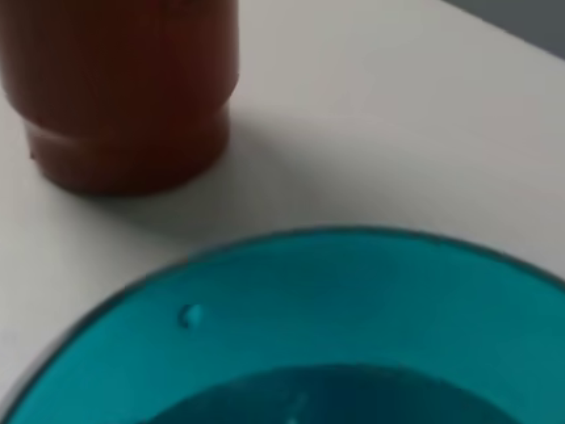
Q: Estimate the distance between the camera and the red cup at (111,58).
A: 0.227m
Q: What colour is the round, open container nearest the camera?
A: It is teal, a blue-green colour.
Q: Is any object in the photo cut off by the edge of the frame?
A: Yes, more than one is.
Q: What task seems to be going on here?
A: The camera is close above some containers on a table, perhaps to pick one up or move it, but the exact task isn't clear.
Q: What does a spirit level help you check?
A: Whether a surface is level or upright.
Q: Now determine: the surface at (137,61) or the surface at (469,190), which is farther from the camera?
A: The surface at (469,190)
